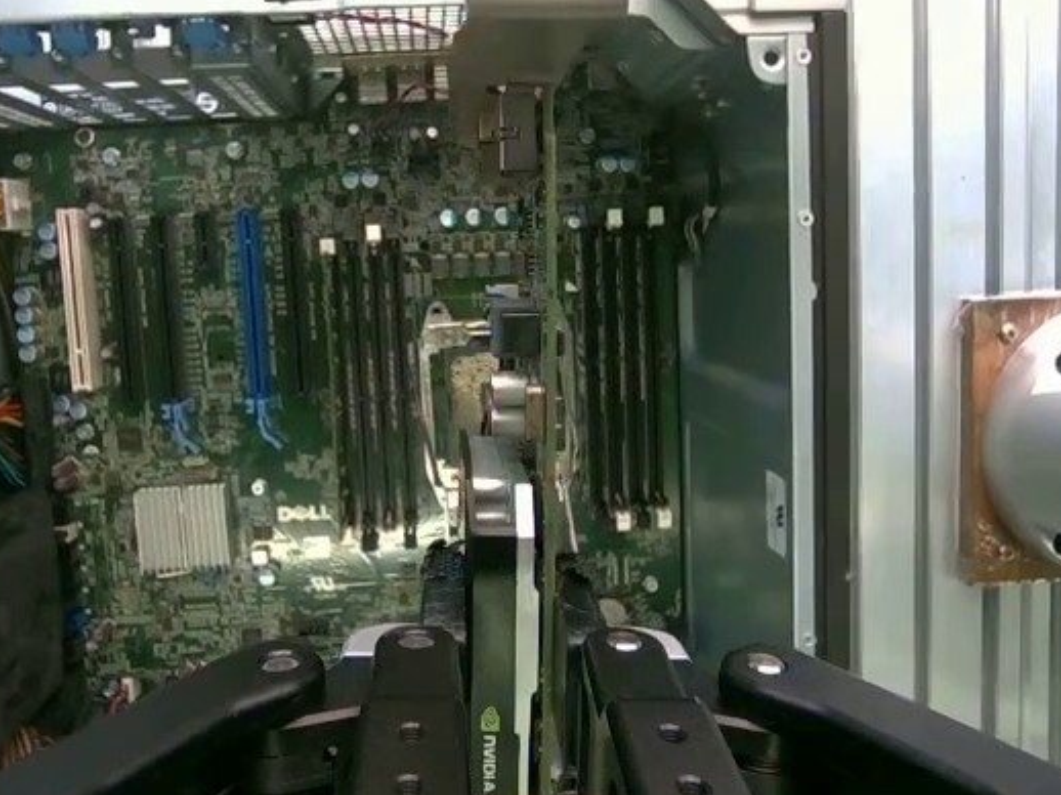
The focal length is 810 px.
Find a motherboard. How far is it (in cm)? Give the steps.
Location: (271, 308)
Endpoints: (54, 416), (677, 332)
Apparent size = √((677 − 54)² + (416 − 332)²) = 629 px
True size ≈ 30.7 cm
Depth = focal length × true size / apparent size = 810 × 30.7 / 629 = 39.5 cm
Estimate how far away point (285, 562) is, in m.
0.404
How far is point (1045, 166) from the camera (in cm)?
42.6
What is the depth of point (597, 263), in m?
0.398
